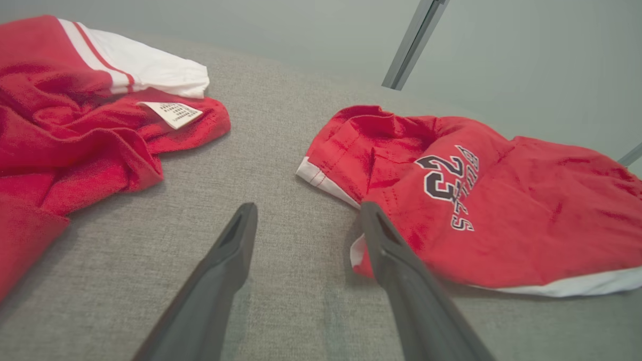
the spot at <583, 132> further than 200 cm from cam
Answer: Nope.
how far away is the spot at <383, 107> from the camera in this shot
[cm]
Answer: Judging by eye, the spot at <383, 107> is 32.8 cm from the camera.
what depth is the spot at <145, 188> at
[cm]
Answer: From the viewpoint of this photo, the spot at <145, 188> is 15.3 cm away.
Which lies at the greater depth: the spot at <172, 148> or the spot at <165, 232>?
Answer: Out of the spot at <172, 148> and the spot at <165, 232>, the one further from the camera is the spot at <172, 148>.
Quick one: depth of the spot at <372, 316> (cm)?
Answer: The spot at <372, 316> lies at roughly 14.4 cm from the camera.
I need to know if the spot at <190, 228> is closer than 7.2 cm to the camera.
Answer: Nope.
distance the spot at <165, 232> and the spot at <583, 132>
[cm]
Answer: Measured point to point, the spot at <165, 232> and the spot at <583, 132> are 122.5 cm apart.
